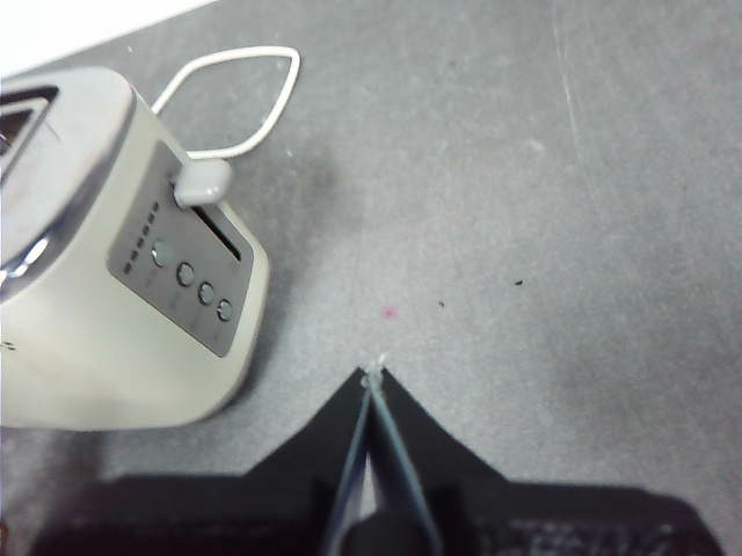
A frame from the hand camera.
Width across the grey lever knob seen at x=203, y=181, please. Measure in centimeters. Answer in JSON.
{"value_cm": 3.1}

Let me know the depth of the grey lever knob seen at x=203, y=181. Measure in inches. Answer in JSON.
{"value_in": 11.0}

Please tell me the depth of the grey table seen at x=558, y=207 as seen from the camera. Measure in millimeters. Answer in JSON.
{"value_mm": 364}

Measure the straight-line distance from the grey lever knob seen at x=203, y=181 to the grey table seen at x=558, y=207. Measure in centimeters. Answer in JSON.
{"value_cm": 23.4}

